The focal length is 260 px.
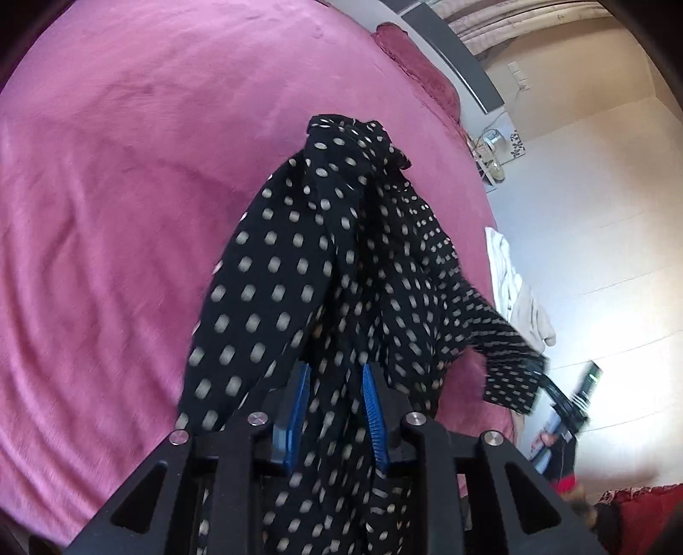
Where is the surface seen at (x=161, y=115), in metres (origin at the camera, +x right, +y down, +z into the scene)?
(-0.163, -0.166, 0.160)

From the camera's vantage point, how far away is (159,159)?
6.30 inches

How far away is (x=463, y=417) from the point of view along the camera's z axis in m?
0.368

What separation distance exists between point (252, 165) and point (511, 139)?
7.158 ft

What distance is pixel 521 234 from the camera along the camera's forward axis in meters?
1.425

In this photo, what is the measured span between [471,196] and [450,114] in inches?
29.79

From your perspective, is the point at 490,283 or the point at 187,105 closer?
the point at 187,105

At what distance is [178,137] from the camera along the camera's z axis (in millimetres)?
172

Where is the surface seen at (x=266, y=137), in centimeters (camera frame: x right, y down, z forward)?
(-7.5, -16.7, 23.8)

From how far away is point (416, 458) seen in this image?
0.062m

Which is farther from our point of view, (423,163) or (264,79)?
(423,163)

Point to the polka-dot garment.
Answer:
[299,278]

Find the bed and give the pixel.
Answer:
[107, 214]

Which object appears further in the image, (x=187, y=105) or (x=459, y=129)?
(x=459, y=129)

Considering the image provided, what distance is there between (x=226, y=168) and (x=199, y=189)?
1.41 inches

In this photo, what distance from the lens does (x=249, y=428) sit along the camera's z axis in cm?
6.9

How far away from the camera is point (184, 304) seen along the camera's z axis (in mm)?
162

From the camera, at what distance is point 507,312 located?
1.963 ft

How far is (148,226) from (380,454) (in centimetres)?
19.8
